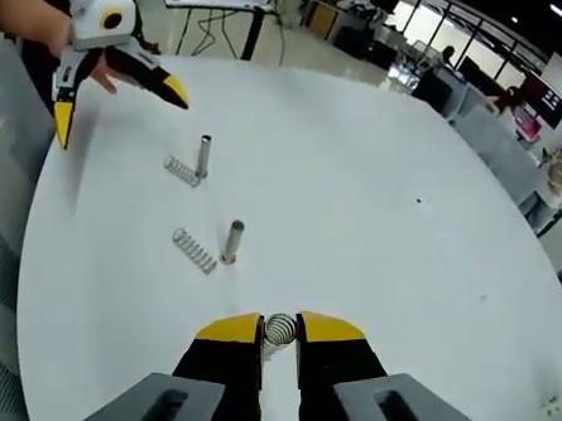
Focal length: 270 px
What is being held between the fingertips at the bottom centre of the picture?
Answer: A metal spring
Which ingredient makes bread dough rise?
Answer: Yeast
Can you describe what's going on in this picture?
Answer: A gripper with black and yellow fingers holds a coiled metal spring over a white table with more springs and metal pins on it, while a second gripper is visible at the upper left.
Say which is more distant from the camera: the spot at <44, 140> or the spot at <318, 47>. Use a full sentence.
Answer: Comparing how far the spot at <44, 140> and the spot at <318, 47> are from the camera, the farther is the spot at <318, 47>.
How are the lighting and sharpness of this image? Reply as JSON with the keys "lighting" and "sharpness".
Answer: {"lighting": "bright", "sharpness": "slightly soft"}
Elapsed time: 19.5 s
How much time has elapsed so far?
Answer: 19.5 s
Which is at less depth: the spring at <278, 329> or the spot at <456, 19>? Use a full sentence.
Answer: Of the spot at <456, 19> and the spring at <278, 329>, the one nearer the lens is the spring at <278, 329>.
